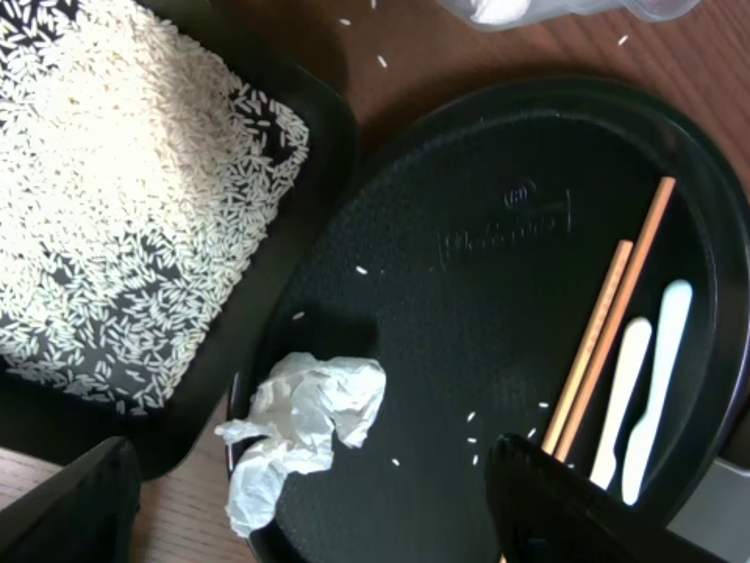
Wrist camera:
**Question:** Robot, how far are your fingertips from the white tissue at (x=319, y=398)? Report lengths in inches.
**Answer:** ~5.8 in

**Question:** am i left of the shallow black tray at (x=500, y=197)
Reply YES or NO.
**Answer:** YES

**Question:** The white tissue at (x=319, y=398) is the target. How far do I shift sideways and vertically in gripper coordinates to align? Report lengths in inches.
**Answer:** right 0.1 in, then down 3.2 in

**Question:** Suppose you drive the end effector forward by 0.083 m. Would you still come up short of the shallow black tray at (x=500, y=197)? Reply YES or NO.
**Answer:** YES

